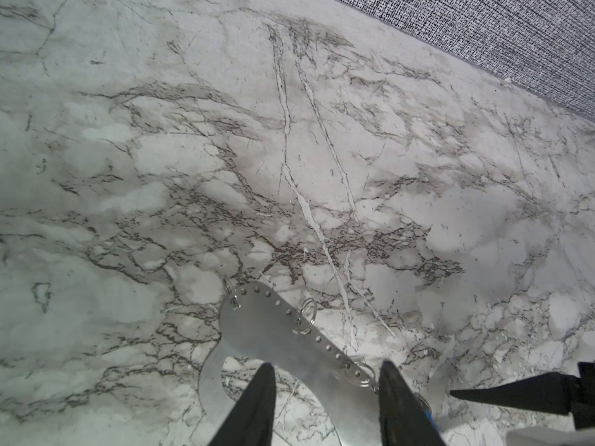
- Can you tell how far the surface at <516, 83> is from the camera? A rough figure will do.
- The camera is 48 cm from the surface at <516, 83>.
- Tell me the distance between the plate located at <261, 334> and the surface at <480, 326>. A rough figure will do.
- ~22 cm
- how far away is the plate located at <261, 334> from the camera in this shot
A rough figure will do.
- Roughly 20 cm from the viewpoint.
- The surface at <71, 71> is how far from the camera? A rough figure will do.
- Roughly 21 cm from the viewpoint.
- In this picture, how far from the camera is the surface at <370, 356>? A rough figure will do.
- About 22 cm from the camera.
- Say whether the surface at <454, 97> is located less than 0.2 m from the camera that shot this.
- No.
